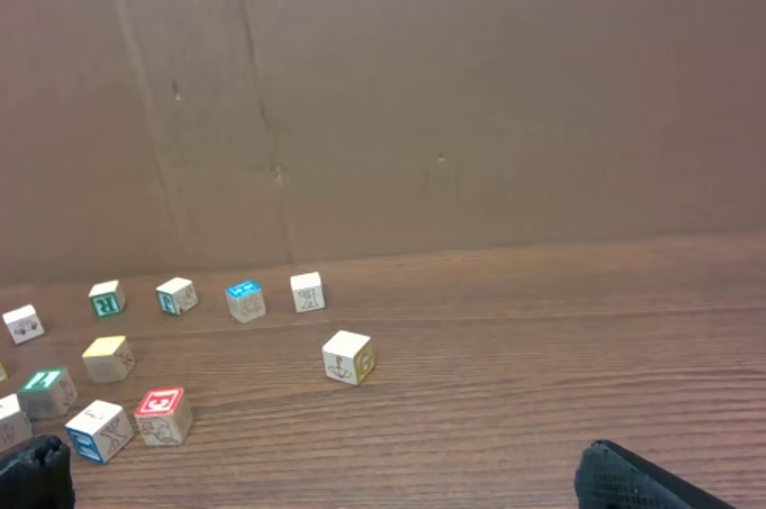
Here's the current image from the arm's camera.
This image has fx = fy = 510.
<question>Which side of the green-bordered white cube seen at 47,395 do I put my fingers on to slide it closer to the gripper, right or left, in the camera view?</question>
<answer>Left.</answer>
<question>If the green-bordered white cube seen at 47,395 were slid left in the camera's view with the gripper held still, would the two get closer?</question>
<answer>No.</answer>
